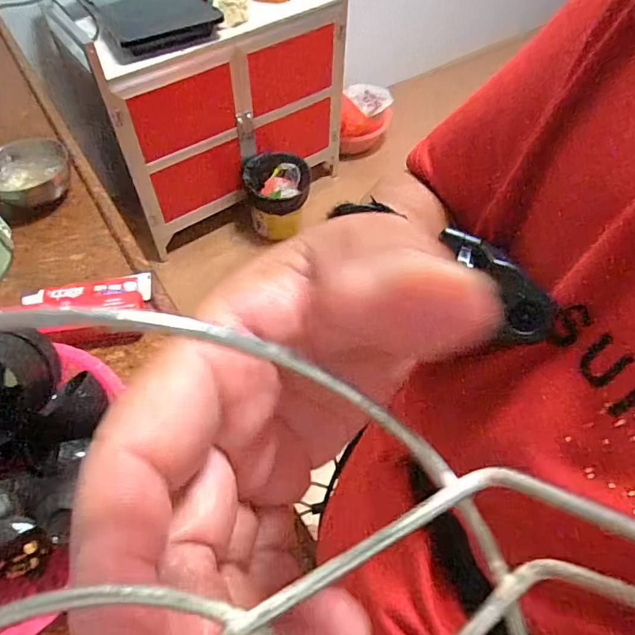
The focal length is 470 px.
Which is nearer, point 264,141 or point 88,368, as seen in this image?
point 88,368

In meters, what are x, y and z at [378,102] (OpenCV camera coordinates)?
(0.233, -0.844, 1.825)

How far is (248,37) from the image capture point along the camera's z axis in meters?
1.187

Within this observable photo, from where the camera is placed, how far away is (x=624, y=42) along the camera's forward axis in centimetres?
17.3

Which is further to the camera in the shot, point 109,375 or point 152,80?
point 152,80

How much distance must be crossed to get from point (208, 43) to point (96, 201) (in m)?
0.696

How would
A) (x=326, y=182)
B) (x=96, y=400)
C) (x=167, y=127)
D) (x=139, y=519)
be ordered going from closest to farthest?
(x=139, y=519), (x=96, y=400), (x=167, y=127), (x=326, y=182)

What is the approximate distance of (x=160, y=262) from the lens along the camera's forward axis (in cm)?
154.4

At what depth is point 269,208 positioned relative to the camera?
146.1 cm

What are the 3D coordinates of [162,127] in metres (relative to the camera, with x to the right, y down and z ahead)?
(-0.432, -0.527, 1.241)

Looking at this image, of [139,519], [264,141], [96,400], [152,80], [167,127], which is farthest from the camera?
[264,141]

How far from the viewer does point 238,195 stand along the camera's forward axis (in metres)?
1.546

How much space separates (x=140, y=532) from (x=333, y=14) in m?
1.514

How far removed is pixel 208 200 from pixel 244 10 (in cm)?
54.6

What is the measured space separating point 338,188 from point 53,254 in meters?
1.387

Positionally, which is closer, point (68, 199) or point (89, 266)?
point (89, 266)

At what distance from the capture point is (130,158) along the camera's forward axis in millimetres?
1233

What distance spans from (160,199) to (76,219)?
2.519 ft

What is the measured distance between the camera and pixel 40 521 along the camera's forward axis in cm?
37.8

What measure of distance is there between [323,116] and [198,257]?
0.652 metres

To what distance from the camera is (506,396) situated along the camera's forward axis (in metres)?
0.193

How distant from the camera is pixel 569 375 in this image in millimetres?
179

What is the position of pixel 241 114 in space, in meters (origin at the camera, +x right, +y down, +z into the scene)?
(-0.227, -0.603, 1.347)
